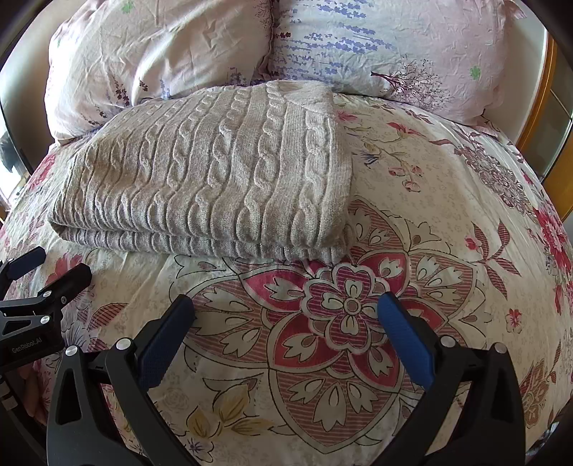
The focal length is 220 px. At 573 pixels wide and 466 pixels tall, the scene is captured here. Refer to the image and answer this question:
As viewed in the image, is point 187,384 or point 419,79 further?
point 419,79

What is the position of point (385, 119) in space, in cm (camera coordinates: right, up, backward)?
(12.4, 14.2, -23.1)

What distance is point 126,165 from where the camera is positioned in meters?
0.120

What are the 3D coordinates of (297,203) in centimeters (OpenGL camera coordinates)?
(0.5, 1.4, -10.1)

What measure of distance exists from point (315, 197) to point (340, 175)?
17 mm

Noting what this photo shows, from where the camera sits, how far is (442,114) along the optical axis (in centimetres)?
25.9

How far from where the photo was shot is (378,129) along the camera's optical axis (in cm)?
21.6

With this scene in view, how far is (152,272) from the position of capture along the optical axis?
0.118m

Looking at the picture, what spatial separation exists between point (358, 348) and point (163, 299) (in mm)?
109

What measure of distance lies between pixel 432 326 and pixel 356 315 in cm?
4.9

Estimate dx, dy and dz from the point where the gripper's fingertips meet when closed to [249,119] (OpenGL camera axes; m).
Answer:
(-0.026, 0.111, -0.002)

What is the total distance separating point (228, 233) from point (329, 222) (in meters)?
0.048

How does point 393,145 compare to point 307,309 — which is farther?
point 393,145

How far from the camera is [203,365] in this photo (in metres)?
0.088

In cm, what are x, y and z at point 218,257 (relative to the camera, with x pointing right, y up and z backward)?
(-4.1, -1.5, -12.7)

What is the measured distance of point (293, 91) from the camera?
0.163 metres

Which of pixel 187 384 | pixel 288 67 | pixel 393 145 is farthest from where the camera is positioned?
pixel 288 67

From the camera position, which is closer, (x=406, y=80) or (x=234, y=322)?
(x=234, y=322)

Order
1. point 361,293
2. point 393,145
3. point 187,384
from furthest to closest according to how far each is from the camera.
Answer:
point 393,145 > point 361,293 > point 187,384

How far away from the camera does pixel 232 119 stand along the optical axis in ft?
0.427

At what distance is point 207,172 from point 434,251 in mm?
155

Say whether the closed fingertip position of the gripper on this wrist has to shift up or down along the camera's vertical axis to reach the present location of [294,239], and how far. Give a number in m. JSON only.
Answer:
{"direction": "up", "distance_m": 0.033}

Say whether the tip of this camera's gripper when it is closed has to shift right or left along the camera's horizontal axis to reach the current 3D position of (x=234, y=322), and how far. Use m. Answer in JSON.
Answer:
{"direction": "left", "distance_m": 0.028}

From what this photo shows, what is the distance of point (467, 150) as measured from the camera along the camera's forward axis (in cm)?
21.4

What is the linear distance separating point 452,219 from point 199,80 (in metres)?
0.330

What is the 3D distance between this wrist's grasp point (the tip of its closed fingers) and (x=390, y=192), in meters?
0.109

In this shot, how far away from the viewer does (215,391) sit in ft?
0.266
